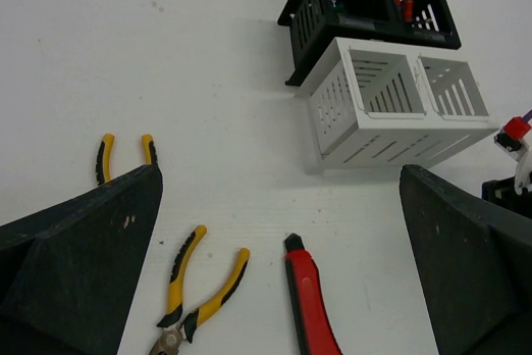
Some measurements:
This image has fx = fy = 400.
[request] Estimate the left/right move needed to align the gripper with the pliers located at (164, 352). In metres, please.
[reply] Left 0.108 metres.
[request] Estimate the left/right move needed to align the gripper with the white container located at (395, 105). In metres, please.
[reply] Right 0.116 metres.
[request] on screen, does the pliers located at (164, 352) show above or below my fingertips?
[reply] Below.
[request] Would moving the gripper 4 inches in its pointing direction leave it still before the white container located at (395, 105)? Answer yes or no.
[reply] Yes.
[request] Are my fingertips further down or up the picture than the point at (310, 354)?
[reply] Up.
